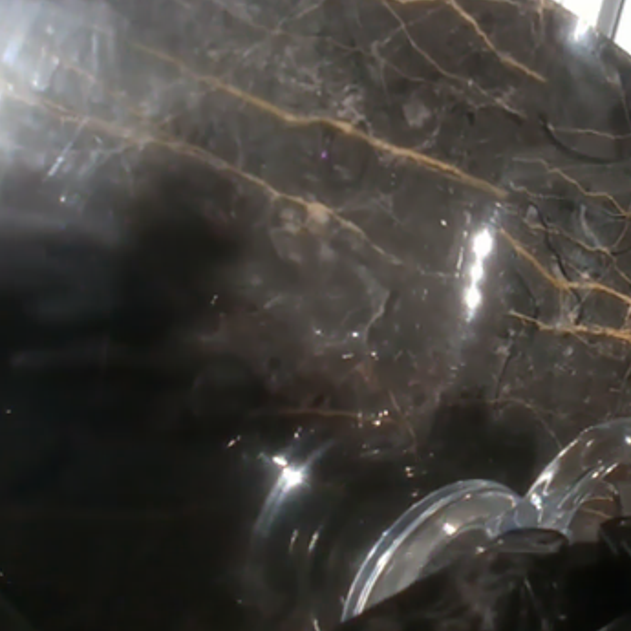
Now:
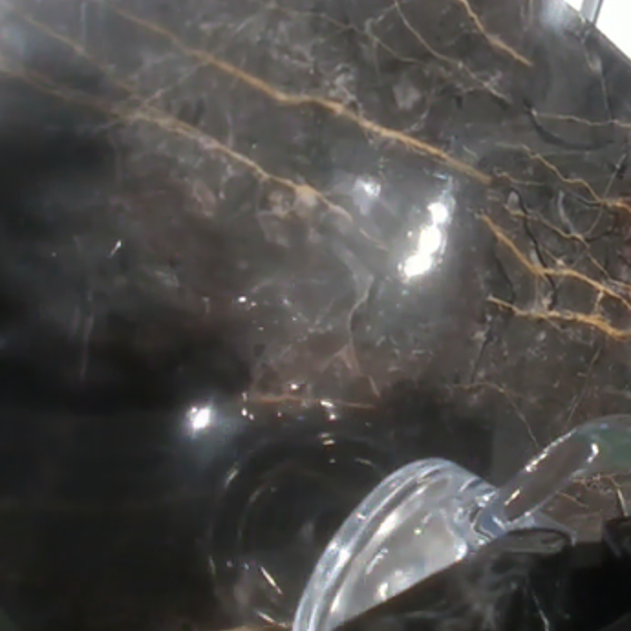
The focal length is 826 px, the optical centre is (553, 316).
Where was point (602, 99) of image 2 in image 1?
[623, 112]
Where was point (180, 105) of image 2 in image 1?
[189, 129]
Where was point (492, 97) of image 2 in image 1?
[506, 113]
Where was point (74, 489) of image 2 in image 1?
[94, 498]
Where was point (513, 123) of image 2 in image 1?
[528, 138]
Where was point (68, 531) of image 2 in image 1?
[90, 539]
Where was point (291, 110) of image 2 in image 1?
[300, 131]
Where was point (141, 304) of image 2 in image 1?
[157, 320]
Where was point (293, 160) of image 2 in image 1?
[303, 178]
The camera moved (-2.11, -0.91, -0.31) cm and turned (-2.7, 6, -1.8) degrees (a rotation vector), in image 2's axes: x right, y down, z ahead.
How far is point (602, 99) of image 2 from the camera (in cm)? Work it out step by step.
In image 1: (623, 112)
Lens distortion: small
With the camera's turn undone = (623, 112) rotated by (2.7, -6, 1.8) degrees = (544, 72)
Disparity in x = 544 − 602 = -58 px
Pixels from centre = 544 − 553 = -9 px
Depth = (focal length × move right − pixels from centre × move ahead) ÷ disparity = (826 × (-2.11) − (-9) × (-0.31)) ÷ (-58) = (-1742.86 − 2.79) ÷ (-58) = -1745.65 ÷ (-58) = 30.1 cm
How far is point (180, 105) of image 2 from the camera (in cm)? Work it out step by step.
In image 1: (189, 129)
Lens distortion: small
With the camera's turn undone = (189, 129) rotated by (2.7, -6, 1.8) degrees = (82, 63)
Disparity in x = 82 − 180 = -98 px
Pixels from centre = 82 − 553 = -471 px
Depth = (focal length × move right − pixels from centre × move ahead) ÷ disparity = (826 × (-2.11) − (-471) × (-0.31)) ÷ (-98) = (-1742.86 − 146.01) ÷ (-98) = -1888.87 ÷ (-98) = 19.3 cm
